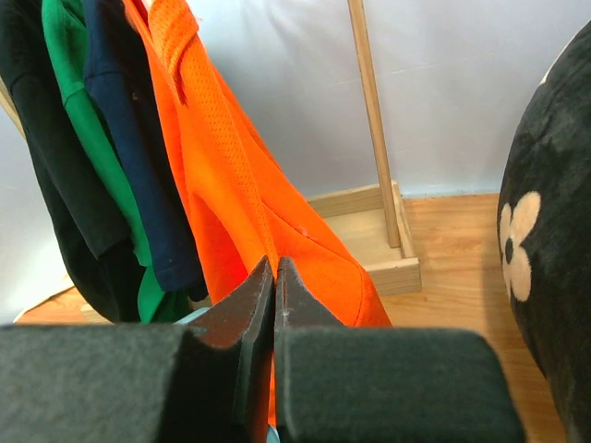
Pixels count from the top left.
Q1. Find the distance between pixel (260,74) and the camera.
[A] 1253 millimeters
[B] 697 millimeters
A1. B

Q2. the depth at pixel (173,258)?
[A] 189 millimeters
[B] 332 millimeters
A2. B

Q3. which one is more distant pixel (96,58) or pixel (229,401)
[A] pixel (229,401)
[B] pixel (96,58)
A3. B

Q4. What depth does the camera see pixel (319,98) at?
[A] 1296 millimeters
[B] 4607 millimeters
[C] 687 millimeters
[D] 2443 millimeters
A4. C

